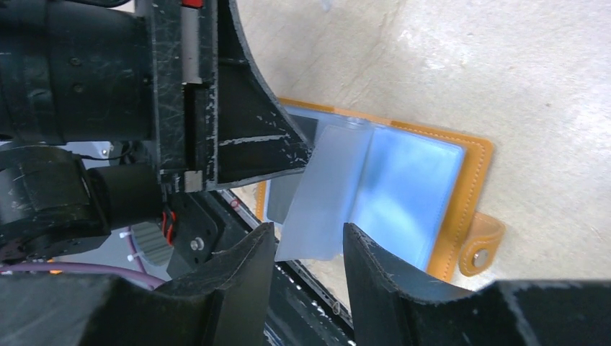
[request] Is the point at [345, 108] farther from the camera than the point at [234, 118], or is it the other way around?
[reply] the point at [345, 108]
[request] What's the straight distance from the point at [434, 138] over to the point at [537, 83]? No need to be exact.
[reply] 2 in
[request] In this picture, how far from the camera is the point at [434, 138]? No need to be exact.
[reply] 7 in
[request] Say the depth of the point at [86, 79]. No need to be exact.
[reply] 4 in
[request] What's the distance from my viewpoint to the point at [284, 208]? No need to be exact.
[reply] 9 in
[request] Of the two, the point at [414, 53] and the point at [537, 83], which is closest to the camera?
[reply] the point at [537, 83]
